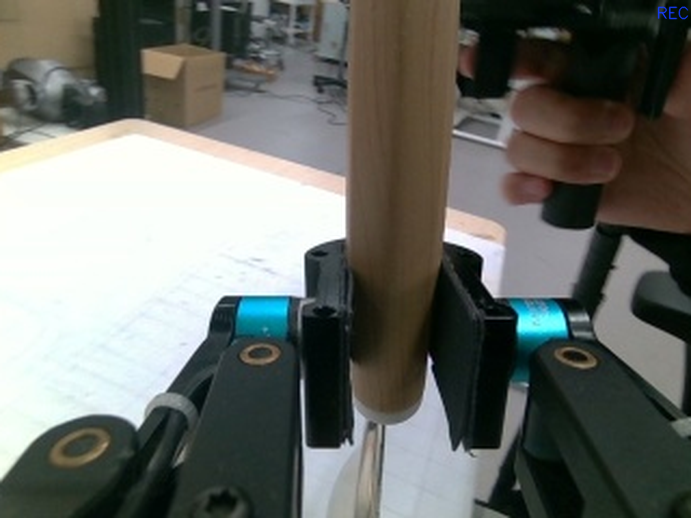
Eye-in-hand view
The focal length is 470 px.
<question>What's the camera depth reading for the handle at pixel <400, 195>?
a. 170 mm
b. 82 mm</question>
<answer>b</answer>
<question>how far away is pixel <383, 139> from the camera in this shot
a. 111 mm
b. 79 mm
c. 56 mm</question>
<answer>b</answer>
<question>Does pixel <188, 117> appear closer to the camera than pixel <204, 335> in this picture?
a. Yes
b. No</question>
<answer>b</answer>
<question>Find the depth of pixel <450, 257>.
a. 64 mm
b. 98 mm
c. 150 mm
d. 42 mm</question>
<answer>b</answer>
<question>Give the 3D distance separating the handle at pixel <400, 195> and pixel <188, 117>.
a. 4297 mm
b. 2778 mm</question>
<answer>b</answer>
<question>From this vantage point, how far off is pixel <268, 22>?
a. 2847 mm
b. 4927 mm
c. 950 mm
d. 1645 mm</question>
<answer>b</answer>
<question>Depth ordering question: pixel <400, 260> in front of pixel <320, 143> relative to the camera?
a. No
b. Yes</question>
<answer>b</answer>
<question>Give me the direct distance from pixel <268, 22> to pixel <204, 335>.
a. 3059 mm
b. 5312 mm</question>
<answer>b</answer>
